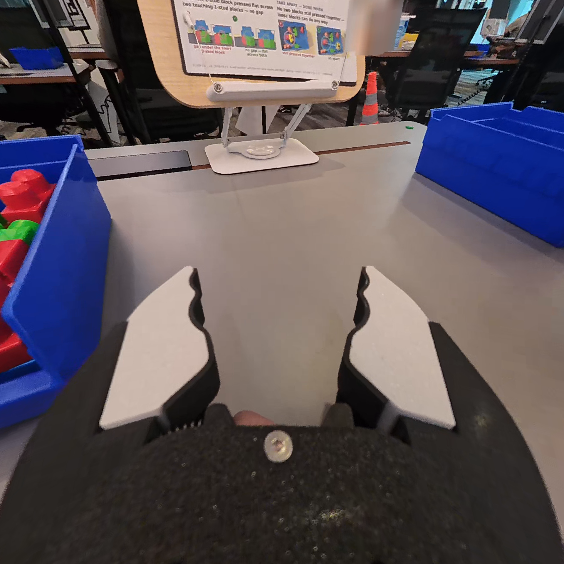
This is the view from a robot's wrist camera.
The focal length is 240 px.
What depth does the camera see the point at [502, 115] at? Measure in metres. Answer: 0.473 m or so.
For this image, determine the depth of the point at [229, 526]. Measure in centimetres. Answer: I'd estimate 3.9 cm.
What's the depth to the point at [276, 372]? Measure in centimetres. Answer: It's 19.7 cm away.
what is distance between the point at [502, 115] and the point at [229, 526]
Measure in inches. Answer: I'd say 28.7 in.
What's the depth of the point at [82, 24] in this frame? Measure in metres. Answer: The camera is 2.113 m from the point at [82, 24].
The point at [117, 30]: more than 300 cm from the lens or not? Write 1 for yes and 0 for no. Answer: 0
